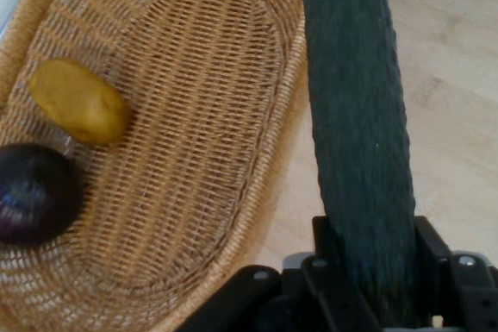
Q1. length the yellow-brown potato please
Report lengths in meters.
A1. 0.088

Q2. Of the cucumber and the dark purple onion, which lies nearer to the camera?
A2. cucumber

Q3. Does the yellow-brown potato measure less than 0.021m from side to side? (Y/N)
A3. N

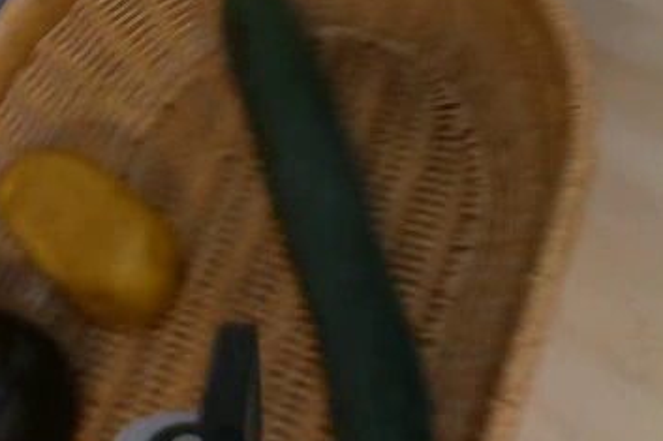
Q4. length the yellow potato please
Report lengths in meters.
A4. 0.089

Q5. Does the yellow potato measure less than 0.02m from side to side? (Y/N)
A5. N

